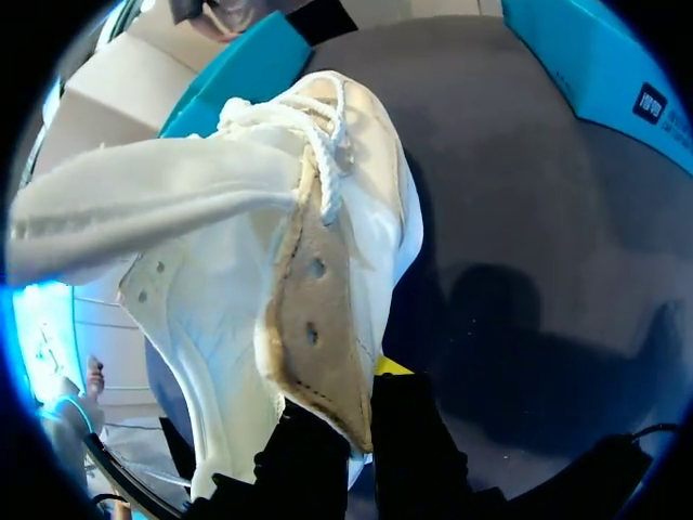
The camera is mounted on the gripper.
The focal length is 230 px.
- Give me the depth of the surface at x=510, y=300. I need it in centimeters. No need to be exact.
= 14
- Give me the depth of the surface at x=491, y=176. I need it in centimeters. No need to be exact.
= 16
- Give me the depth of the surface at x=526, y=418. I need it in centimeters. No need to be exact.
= 11
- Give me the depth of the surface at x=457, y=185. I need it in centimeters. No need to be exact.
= 17
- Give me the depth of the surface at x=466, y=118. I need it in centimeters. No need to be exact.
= 17
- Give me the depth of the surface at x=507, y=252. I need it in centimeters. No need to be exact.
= 15
